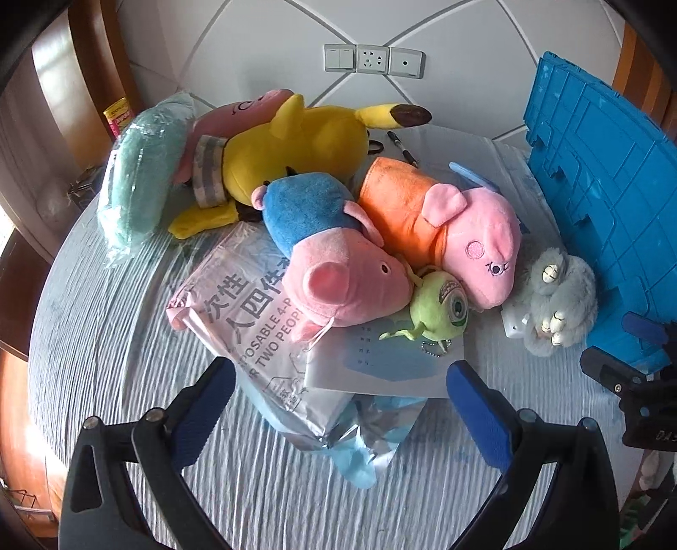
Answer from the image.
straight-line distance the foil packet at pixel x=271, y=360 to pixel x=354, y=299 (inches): 4.1
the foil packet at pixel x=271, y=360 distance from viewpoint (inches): 9.4
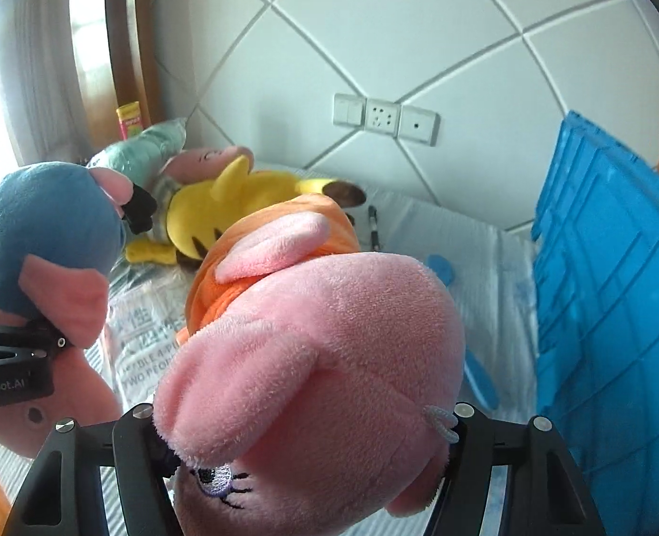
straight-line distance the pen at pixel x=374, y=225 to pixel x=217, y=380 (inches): 23.7
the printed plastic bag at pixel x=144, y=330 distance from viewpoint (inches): 14.7
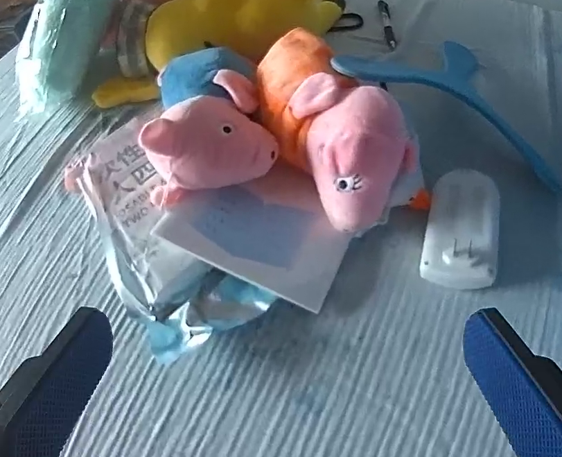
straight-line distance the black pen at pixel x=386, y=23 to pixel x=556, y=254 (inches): 16.0
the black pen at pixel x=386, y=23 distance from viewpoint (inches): 21.9
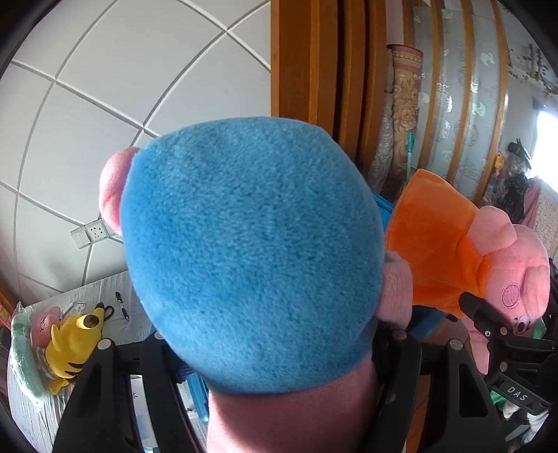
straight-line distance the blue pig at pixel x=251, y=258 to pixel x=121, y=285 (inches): 30.1
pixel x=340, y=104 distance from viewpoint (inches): 26.3
